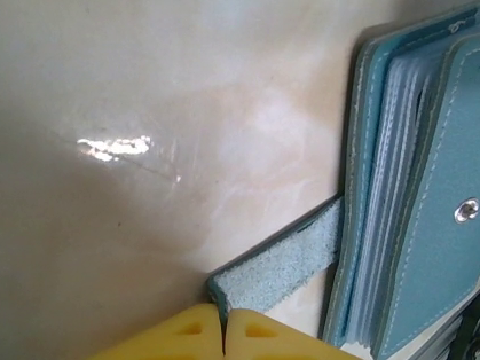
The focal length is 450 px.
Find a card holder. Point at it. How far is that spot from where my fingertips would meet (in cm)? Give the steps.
Where the fingertips would meet: at (224, 331), depth ≈ 9.4 cm
Card holder: at (448, 87), depth ≈ 9.8 cm
Forward = object depth - fingertip depth = 9.8 - 9.4 = 0.4 cm
Right of the fingertips ≈ 4.9 cm
Down from the fingertips ≈ -5.1 cm
Total distance = sqrt(forward^2 + right^2 + down^2) = sqrt(0.4^2 + 4.9^2 + (-5.1)^2) = 7.1 cm
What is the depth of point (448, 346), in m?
0.31
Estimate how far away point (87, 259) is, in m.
0.07
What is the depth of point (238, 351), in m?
0.07
